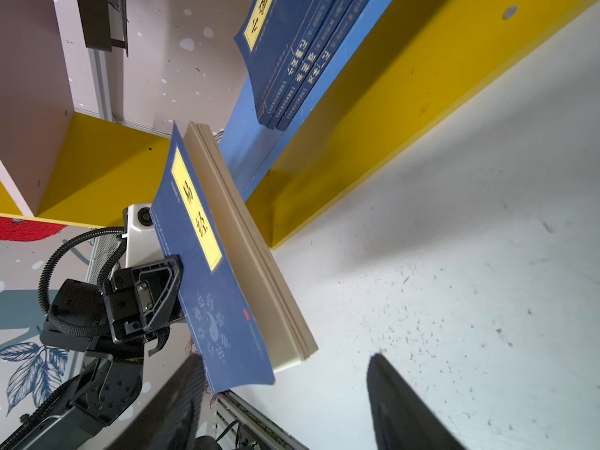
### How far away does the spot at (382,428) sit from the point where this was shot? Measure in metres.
That's 0.084 metres.

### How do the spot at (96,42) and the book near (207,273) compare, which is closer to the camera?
the book near (207,273)

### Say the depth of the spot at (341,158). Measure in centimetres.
Roughly 38.5 centimetres from the viewpoint.

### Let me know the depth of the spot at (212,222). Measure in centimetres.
18.4 centimetres.

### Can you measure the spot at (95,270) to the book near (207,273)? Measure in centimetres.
Approximately 62.5 centimetres.

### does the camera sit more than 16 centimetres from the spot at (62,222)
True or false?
True.

